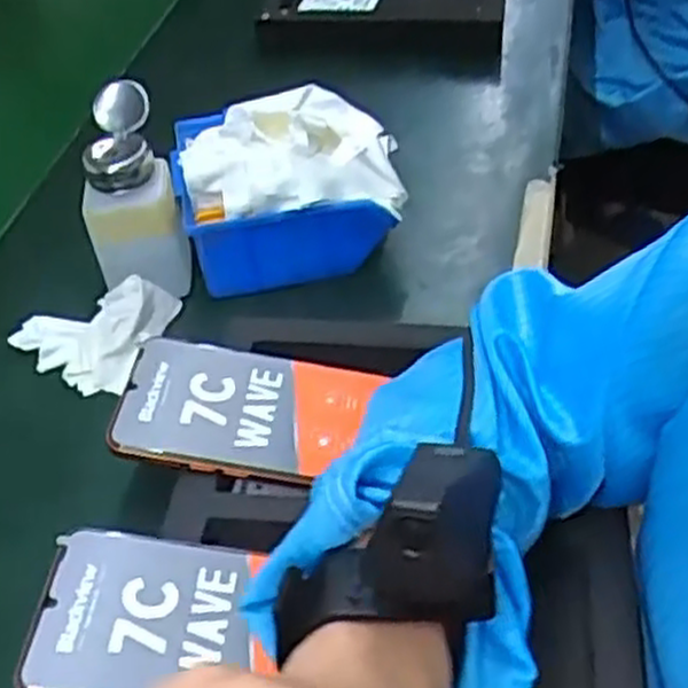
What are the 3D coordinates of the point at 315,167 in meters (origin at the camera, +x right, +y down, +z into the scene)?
(-0.017, -0.105, 0.527)

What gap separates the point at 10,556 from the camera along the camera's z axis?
1.556 feet

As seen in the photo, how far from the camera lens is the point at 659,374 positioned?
12.82 inches

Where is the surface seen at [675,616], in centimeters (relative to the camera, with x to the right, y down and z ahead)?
(12.5, 10.2, 34.0)

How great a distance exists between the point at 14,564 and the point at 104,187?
21.0 centimetres

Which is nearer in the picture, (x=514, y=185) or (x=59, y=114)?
(x=514, y=185)

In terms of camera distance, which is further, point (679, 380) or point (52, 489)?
point (52, 489)

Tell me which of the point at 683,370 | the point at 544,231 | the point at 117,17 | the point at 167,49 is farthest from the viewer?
the point at 117,17

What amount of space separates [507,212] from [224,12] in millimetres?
432

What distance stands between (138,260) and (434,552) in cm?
34.0

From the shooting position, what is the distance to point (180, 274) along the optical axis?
553 mm

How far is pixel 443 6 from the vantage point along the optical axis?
732 mm

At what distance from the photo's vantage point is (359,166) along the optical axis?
54.4cm

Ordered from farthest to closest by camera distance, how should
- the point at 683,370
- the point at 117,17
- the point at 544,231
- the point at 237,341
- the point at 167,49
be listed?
the point at 117,17
the point at 167,49
the point at 544,231
the point at 237,341
the point at 683,370

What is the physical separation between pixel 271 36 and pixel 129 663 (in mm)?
533

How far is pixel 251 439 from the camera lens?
45.0cm

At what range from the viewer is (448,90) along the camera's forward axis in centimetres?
70.2

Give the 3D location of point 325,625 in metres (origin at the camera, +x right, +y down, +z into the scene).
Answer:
(-0.006, 0.087, 0.282)

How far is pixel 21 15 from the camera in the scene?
1.03 m

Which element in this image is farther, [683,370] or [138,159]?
[138,159]

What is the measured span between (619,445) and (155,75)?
673 millimetres

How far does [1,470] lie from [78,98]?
3.075 feet

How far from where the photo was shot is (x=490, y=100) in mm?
698
